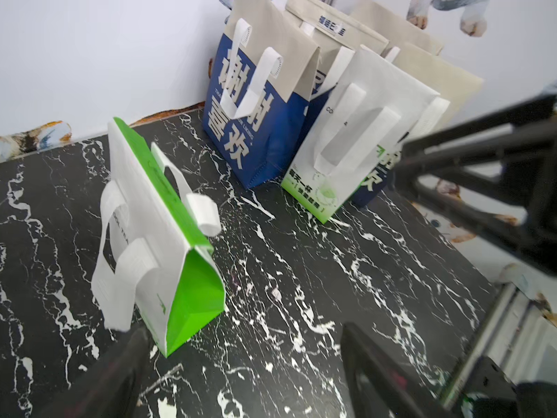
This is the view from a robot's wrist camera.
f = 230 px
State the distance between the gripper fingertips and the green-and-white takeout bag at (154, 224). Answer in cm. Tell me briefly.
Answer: The green-and-white takeout bag at (154, 224) lies roughly 9.4 cm from the fingertips.
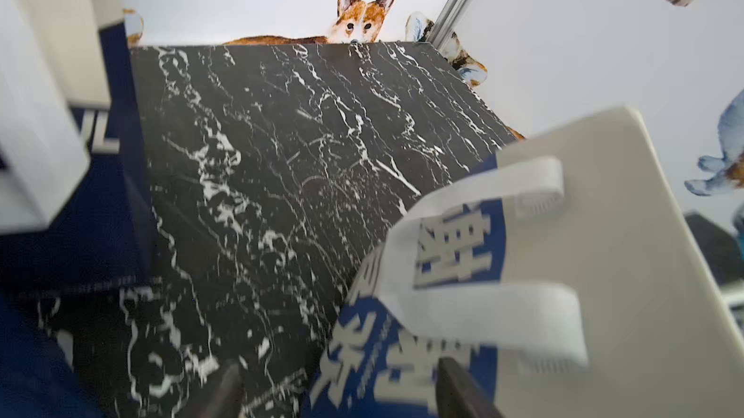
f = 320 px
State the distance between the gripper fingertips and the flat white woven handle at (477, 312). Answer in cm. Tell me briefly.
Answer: The flat white woven handle at (477, 312) lies roughly 8.9 cm from the fingertips.
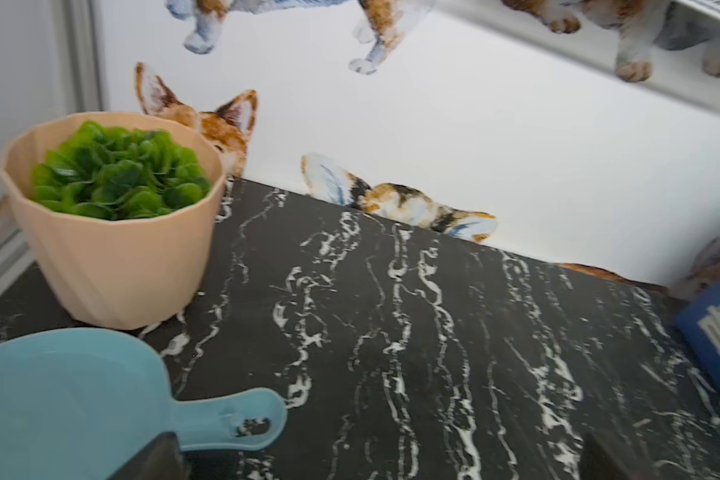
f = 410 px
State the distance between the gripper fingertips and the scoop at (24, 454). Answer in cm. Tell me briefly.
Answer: The scoop at (24, 454) lies roughly 26.7 cm from the fingertips.
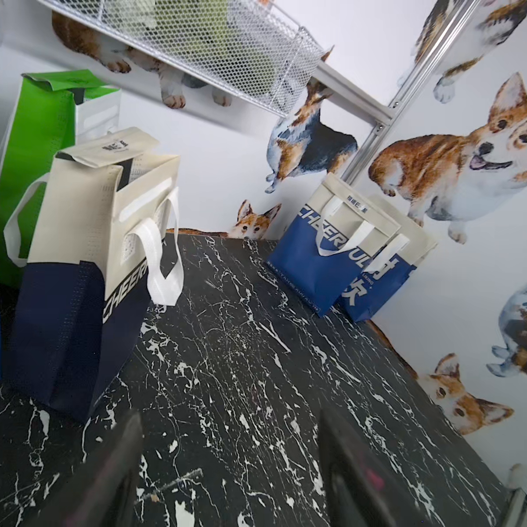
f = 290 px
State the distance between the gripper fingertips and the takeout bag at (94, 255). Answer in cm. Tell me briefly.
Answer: The takeout bag at (94, 255) lies roughly 19.4 cm from the fingertips.
